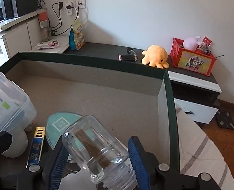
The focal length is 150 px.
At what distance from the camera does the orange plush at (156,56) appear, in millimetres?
roughly 927 millimetres
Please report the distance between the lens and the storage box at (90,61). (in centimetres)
roughly 23.6 centimetres
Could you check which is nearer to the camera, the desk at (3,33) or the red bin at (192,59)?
the desk
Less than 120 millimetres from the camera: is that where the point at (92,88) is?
no
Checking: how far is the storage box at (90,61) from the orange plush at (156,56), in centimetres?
roughly 77.8 centimetres
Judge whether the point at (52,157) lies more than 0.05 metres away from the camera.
yes
